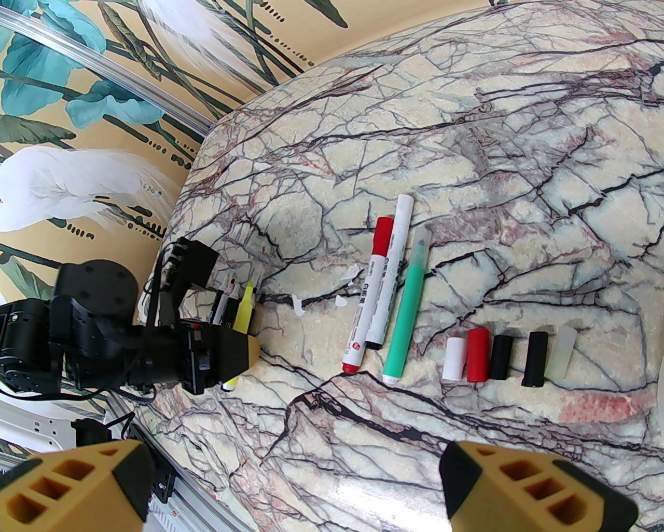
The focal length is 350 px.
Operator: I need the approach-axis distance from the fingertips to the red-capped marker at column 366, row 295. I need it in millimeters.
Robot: 198
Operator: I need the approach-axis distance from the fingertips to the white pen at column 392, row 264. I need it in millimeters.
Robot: 206
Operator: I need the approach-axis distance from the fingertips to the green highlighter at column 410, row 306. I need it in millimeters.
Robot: 170
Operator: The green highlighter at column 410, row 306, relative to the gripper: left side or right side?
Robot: right
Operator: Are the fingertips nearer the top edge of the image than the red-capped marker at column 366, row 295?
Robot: no
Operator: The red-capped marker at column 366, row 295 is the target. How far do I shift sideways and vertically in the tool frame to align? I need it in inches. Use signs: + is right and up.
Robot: 2.2, -2.9
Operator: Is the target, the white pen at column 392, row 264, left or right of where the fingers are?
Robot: right
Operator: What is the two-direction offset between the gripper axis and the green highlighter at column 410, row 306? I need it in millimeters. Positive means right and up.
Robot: 87, -66
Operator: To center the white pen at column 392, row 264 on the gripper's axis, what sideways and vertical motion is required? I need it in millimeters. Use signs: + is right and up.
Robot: 78, -47
